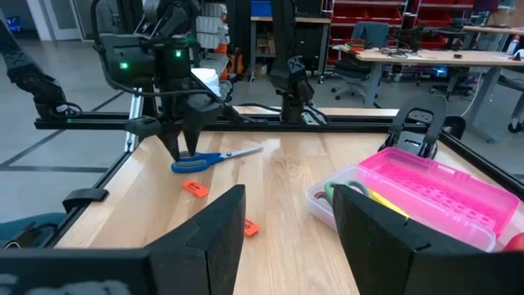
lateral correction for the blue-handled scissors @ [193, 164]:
left
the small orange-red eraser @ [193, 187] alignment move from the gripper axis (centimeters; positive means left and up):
13.1, -16.5
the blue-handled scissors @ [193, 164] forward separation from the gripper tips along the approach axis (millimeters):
366
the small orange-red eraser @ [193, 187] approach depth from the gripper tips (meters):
0.306
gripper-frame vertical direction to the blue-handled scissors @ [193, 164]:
down
